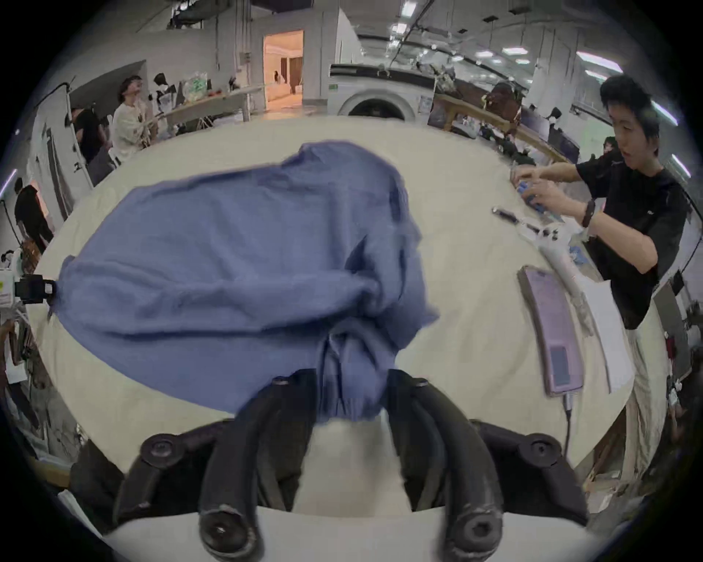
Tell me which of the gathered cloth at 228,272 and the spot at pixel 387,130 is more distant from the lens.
spot at pixel 387,130

